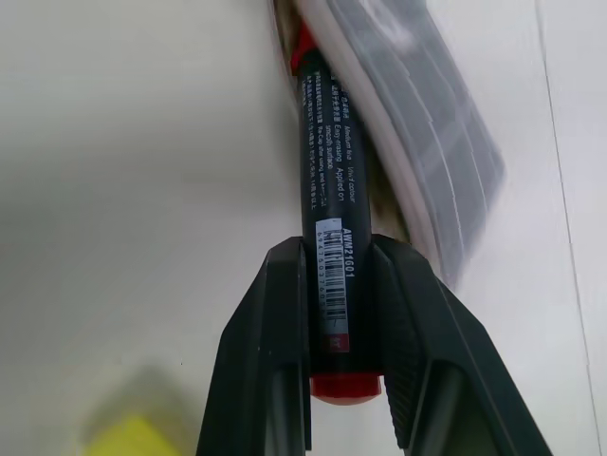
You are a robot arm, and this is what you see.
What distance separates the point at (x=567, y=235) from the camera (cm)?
28.7 cm
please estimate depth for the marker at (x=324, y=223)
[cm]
8.9 cm
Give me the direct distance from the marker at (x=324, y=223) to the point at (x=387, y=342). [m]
0.031 m
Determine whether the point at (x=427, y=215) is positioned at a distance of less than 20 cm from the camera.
Yep
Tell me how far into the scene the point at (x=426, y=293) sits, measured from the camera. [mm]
68 mm
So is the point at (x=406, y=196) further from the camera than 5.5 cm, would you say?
Yep
